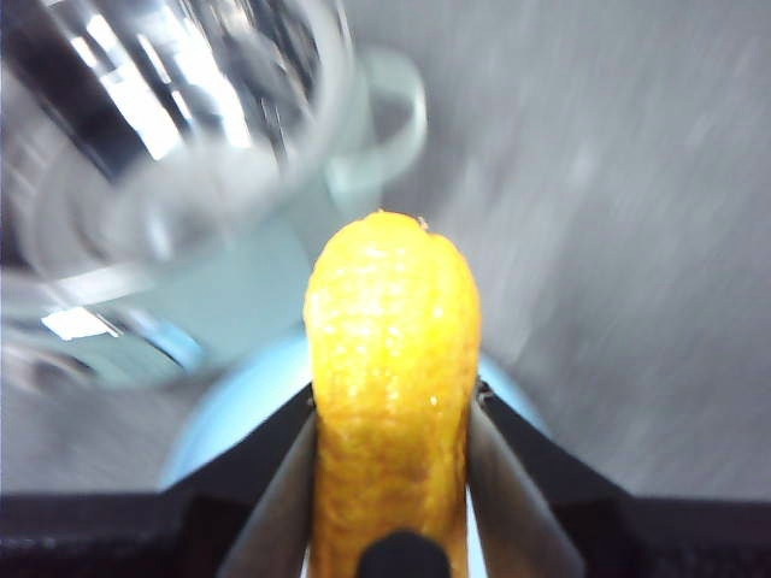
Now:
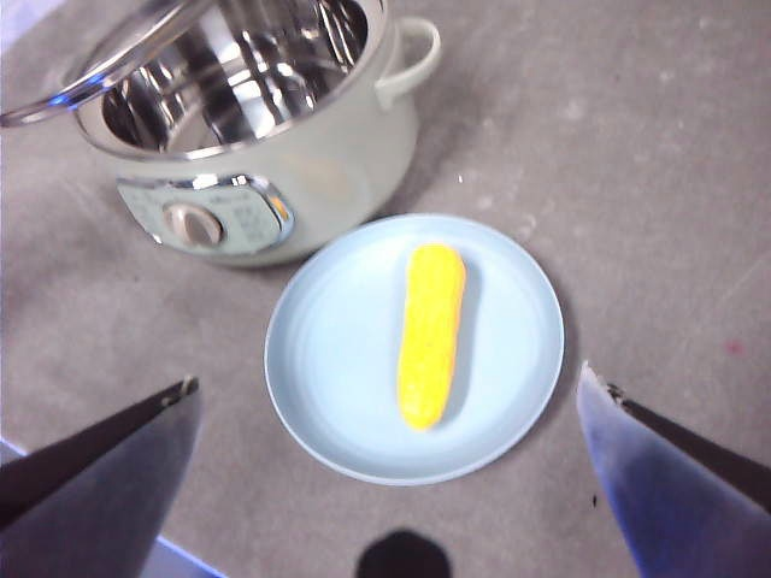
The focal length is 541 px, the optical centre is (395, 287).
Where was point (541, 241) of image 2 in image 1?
[538, 363]
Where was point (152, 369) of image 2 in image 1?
hidden
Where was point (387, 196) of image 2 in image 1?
hidden
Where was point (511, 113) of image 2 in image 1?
[505, 159]
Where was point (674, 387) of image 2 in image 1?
out of view
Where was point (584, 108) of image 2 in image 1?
[599, 163]
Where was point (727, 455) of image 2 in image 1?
on the gripper
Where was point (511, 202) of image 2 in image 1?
[501, 298]
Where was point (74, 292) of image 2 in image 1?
out of view
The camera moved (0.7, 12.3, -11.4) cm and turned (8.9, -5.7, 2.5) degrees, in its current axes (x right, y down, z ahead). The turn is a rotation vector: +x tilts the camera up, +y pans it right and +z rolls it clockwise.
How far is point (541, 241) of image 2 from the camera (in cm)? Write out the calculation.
Same point in image 1: (538, 363)
Lens distortion: small
Corrected for the turn = (538, 363) rotated by (-8.9, 5.7, -2.5) degrees = (609, 447)
Disparity in y = 447 − 241 = 206 px
Pixels from centre = 447 − 287 = 160 px
Depth = (focal length × move down − pixels from centre × move ahead) ÷ disparity = (541 × 12.3 − 160 × (-11.4)) ÷ 206 = (6654.3 − (-1824)) ÷ 206 = 8478.3 ÷ 206 = 41.2 cm
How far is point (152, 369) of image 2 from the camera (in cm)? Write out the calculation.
Same point in image 1: hidden, so can't triangulate
Depth by eye ≈ 41.2 cm
